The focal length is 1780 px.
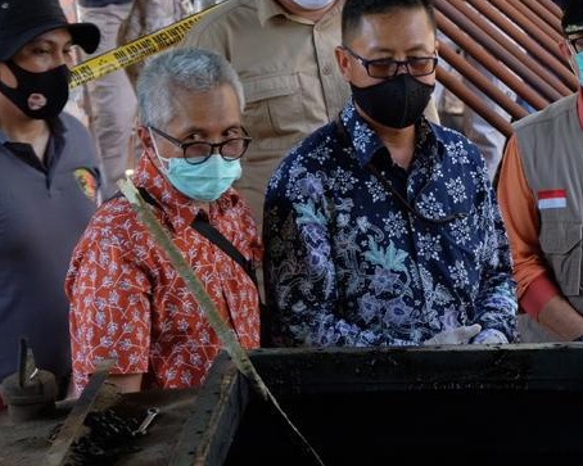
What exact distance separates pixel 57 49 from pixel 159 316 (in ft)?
3.59

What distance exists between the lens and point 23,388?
3.59m

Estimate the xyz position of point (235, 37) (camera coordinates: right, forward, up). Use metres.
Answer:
(-0.15, 4.93, 0.54)

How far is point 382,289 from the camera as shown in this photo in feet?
12.9

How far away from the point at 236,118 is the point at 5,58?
3.10 feet

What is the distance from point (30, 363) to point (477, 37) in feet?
7.76

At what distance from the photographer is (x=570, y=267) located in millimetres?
4636

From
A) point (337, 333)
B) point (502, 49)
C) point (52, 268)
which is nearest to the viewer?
point (337, 333)

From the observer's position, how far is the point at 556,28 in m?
6.14

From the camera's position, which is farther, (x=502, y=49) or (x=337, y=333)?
(x=502, y=49)

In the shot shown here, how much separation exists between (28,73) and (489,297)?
1.35 meters

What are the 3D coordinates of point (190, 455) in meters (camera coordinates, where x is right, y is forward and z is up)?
(-0.17, 2.98, -0.37)

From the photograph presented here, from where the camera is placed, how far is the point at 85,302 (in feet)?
12.1

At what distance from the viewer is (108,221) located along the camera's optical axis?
3738 millimetres

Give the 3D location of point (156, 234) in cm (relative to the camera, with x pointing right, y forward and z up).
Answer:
(-25, 335, 0)

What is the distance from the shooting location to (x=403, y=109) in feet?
13.0

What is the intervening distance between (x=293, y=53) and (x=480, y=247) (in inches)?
44.7

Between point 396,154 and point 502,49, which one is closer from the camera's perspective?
point 396,154

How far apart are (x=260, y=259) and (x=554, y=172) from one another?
1059 mm

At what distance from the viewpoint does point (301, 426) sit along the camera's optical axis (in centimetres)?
345

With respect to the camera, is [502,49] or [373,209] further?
[502,49]

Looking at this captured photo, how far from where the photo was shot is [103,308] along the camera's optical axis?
145 inches

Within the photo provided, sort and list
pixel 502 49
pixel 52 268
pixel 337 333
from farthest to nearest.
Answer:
pixel 502 49
pixel 52 268
pixel 337 333
